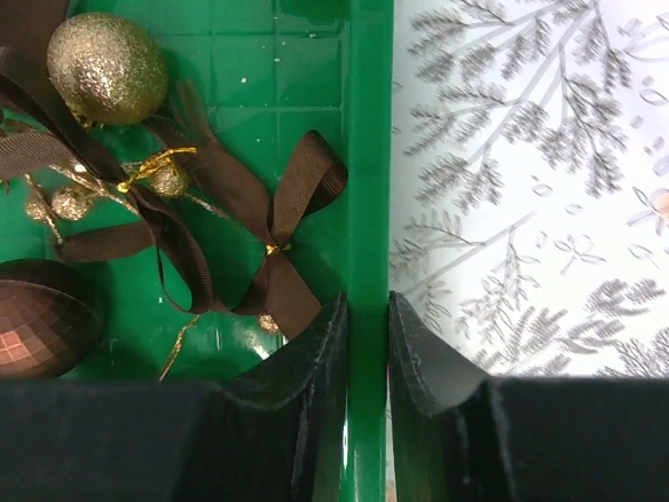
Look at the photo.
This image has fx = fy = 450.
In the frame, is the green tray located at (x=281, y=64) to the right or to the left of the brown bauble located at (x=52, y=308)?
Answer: Right.
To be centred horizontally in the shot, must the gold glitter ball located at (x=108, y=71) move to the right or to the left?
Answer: Right.
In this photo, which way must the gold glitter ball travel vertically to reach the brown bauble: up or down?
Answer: Down.
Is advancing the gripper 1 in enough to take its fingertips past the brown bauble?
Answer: Yes.
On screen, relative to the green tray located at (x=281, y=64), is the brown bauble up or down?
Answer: Down.
